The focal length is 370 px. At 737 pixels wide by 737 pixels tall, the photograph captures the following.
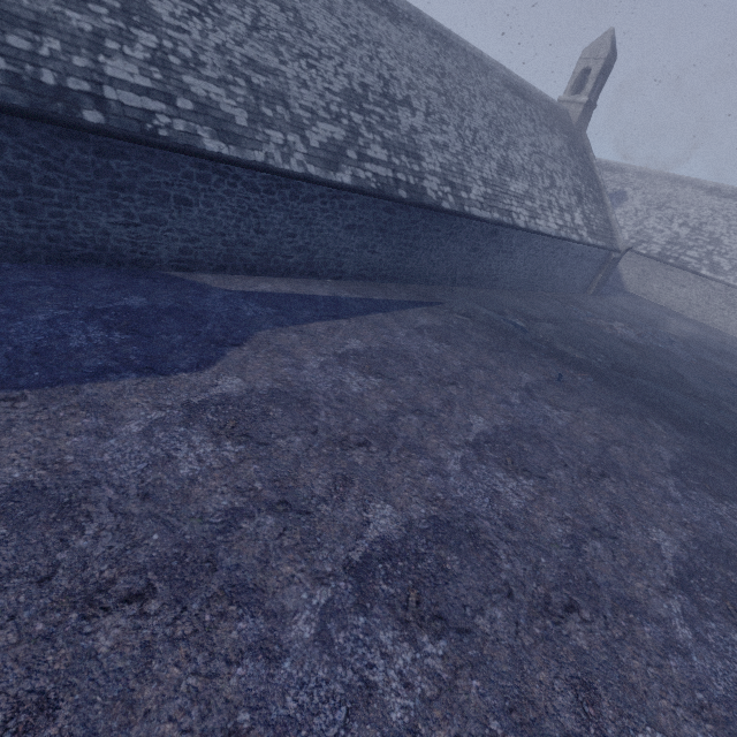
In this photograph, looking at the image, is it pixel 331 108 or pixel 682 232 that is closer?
pixel 331 108

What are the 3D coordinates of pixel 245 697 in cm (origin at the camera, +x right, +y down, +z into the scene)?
(-98, 264, 296)

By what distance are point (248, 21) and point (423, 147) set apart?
6.18m

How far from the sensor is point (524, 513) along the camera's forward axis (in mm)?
5535

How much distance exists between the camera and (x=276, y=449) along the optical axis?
5254 mm

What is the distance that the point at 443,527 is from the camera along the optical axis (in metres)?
4.89

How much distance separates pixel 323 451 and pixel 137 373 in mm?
3196

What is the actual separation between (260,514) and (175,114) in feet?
28.1

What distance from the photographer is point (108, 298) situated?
24.3 feet

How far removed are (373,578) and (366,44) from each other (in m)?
16.0

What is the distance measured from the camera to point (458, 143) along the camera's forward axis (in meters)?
14.3

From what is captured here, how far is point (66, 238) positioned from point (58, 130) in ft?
6.66

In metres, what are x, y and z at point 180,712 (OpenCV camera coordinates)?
(-1.42, 2.60, 2.78)

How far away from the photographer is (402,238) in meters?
12.8

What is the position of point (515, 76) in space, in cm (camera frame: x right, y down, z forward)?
(761, -1514, 1911)

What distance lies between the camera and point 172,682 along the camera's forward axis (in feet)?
9.55

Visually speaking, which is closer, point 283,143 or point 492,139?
point 283,143

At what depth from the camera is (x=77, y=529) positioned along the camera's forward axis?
3664mm

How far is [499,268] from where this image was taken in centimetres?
1686

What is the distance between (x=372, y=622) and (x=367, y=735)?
2.72 feet

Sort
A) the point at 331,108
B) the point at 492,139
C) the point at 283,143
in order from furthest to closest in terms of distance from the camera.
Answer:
1. the point at 492,139
2. the point at 331,108
3. the point at 283,143

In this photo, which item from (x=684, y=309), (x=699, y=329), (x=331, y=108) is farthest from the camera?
(x=684, y=309)

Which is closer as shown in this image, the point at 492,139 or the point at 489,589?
the point at 489,589
